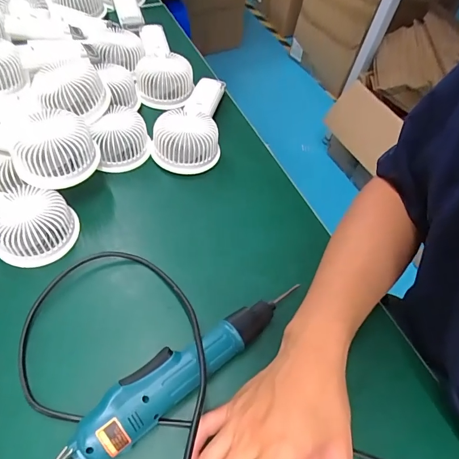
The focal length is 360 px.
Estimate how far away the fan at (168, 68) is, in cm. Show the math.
Endpoints: (154, 24), (169, 110)
True size ≈ 12.9 cm
Size in pixels = √((169 − 154)² + (110 − 24)²) = 87 px
Distance from the camera = focal length × true size ÷ size in pixels = 360 × 12.9 ÷ 87 = 53.4 cm
